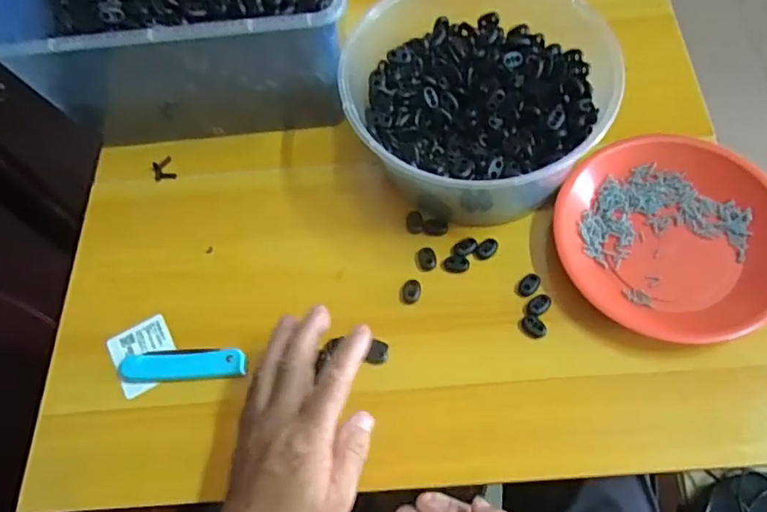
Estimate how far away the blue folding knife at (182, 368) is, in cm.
46.5
